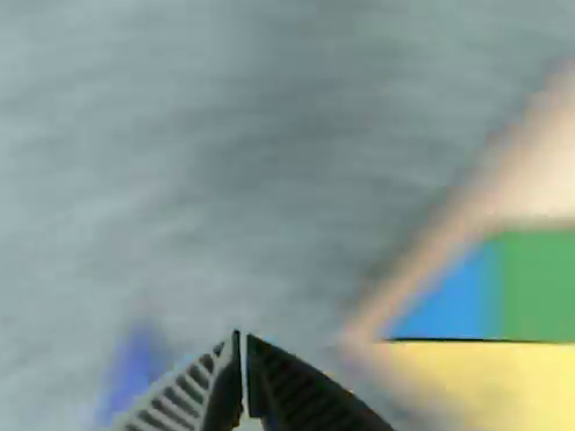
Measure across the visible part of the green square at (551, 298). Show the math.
Real size: about 3.5 cm
Edges: (548, 230), (554, 341)
Apparent size = sqrt((554 - 548)^2 + (341 - 230)^2) = 111 px
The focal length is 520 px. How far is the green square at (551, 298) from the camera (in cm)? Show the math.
Depth = focal length * real size / apparent size = 520 * 3.5 / 111 = 16.4 cm
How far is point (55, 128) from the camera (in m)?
0.192
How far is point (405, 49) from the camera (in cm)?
17.2
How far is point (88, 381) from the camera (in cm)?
20.2
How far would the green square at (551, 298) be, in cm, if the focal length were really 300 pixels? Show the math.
Depth = focal length * real size / apparent size = 300 * 3.5 / 111 = 9.5 cm
